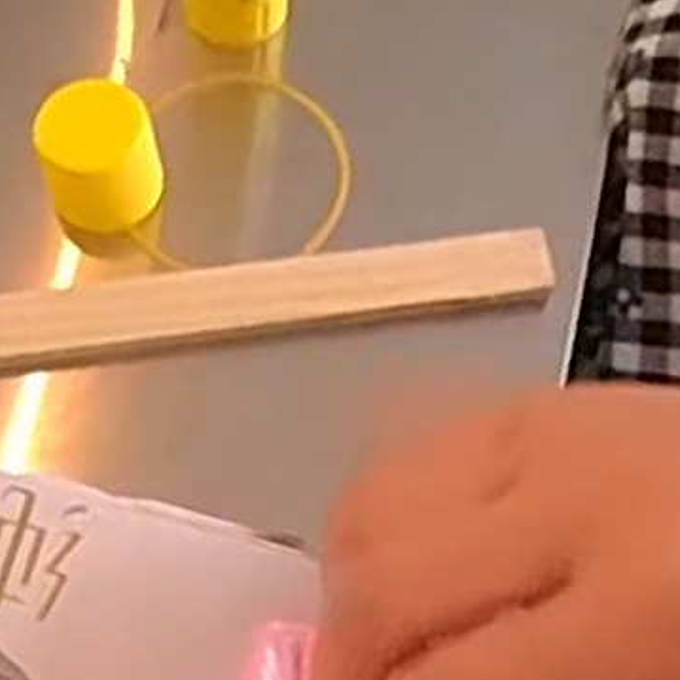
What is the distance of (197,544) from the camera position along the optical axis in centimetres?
34.0

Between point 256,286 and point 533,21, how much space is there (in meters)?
0.131

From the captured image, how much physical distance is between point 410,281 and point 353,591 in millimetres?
125

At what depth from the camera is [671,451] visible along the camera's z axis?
0.280m

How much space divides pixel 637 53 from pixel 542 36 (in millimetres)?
37

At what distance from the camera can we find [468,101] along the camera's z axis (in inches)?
17.43

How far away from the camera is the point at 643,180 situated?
1.313ft

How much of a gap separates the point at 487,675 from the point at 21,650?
4.91 inches

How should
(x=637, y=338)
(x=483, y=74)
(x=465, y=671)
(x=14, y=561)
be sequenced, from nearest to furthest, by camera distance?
(x=465, y=671) → (x=14, y=561) → (x=637, y=338) → (x=483, y=74)

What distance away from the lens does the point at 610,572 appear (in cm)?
25.0

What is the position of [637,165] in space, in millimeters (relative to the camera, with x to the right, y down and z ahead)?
(79, -47, 400)

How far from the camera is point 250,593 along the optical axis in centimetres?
33.5

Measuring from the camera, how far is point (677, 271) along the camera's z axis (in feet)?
1.311

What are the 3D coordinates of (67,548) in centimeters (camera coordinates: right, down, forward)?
(-6.3, 4.9, 33.7)

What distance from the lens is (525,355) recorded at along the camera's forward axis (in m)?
0.386

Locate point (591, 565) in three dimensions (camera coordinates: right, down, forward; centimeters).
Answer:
(4.2, 3.8, 25.2)

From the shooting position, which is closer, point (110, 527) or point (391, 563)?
point (391, 563)

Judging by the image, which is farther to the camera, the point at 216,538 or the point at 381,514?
the point at 216,538

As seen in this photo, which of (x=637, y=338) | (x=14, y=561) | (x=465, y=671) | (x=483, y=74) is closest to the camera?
(x=465, y=671)

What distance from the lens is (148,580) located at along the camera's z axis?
1.103ft

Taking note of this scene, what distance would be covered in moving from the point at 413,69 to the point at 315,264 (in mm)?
103

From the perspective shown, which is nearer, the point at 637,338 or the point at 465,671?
the point at 465,671

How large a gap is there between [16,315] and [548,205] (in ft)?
0.531
